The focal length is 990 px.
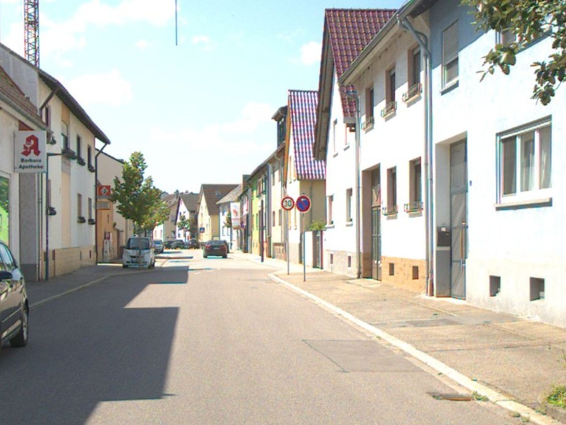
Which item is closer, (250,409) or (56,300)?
(250,409)

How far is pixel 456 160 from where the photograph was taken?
24.3 meters

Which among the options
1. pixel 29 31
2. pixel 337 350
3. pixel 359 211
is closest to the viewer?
pixel 337 350

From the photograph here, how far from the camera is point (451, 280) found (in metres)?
24.2

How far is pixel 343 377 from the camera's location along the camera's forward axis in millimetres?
11264

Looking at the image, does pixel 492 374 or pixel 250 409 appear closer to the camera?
pixel 250 409

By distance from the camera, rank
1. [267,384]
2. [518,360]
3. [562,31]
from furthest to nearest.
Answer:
[518,360]
[267,384]
[562,31]

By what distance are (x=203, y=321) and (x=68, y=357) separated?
17.6 ft

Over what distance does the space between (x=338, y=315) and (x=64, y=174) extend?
2535 cm

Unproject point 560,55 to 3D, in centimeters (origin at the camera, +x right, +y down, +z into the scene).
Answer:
(256, -138, 925)

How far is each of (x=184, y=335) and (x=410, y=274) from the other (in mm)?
12435

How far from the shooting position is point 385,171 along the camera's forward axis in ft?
101

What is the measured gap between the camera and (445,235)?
948 inches

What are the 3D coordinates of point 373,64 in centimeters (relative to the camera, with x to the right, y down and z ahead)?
(296, -459, 3262)

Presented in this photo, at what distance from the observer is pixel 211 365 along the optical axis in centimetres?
1212

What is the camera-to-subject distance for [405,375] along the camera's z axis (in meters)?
11.5

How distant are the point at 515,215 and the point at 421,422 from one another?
10594mm

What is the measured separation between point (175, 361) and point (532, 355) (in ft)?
15.2

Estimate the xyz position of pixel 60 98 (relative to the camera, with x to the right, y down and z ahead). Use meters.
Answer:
(-8.91, -4.37, 39.75)

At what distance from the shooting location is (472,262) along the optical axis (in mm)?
21086

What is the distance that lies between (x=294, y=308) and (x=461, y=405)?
1252cm

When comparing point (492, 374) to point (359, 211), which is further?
point (359, 211)

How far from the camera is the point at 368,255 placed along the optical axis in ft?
115
